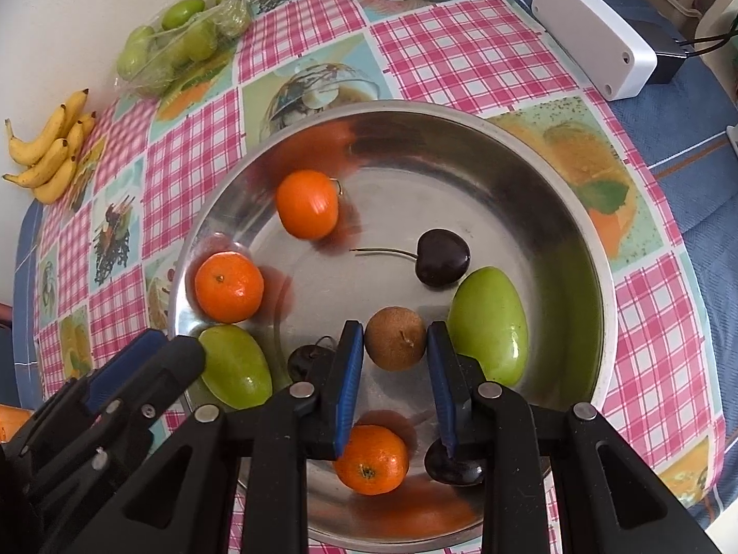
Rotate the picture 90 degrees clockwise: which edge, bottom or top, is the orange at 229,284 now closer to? top
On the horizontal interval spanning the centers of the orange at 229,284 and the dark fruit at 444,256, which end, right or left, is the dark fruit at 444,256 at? right
